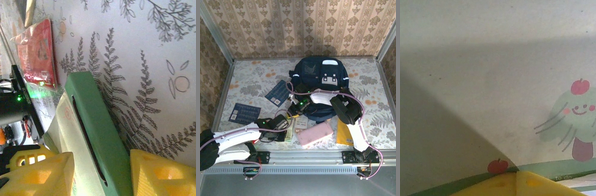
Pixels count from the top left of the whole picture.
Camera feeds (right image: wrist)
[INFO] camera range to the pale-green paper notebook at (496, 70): 8 cm
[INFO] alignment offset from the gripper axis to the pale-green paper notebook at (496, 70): 1 cm left and 4 cm up
